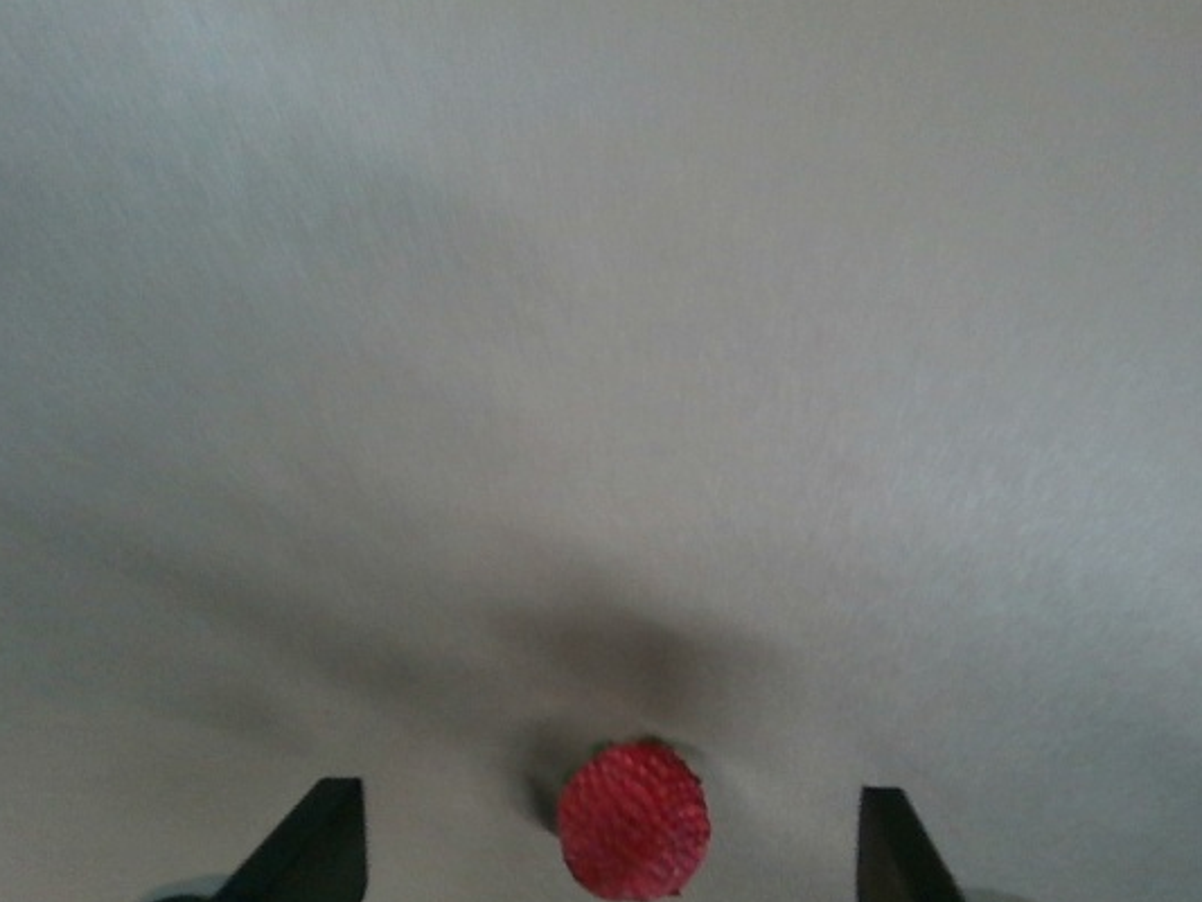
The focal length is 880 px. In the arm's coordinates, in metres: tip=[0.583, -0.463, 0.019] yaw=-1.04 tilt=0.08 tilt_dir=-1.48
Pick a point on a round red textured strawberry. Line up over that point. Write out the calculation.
Round red textured strawberry: pixel (634, 821)
Spot straight below the gripper: (613, 838)
Error right in the image ≈ 0.004 m
Error up in the image ≈ 0.003 m
Image right, in the arm's axes = (cos(yaw), sin(yaw)) = (cos(-1.04), sin(-1.04)) = (0.506, -0.862)
Image up, in the arm's axes = (-sin(yaw), cos(yaw)) = (0.862, 0.506)
Move = error right · image right + error up · image up = 0.004 · (0.506, -0.862) + 0.003 · (0.862, 0.506) = (0.005, -0.002) m
Goal = tip + move = (0.583, -0.463) + (0.005, -0.002) = (0.588, -0.465) m
Length of the move = √(0.005² + (-0.002)²) = 0.005 m
Lined up to begin with (within 0.02 m)? 0.005 < 0.02, so yes
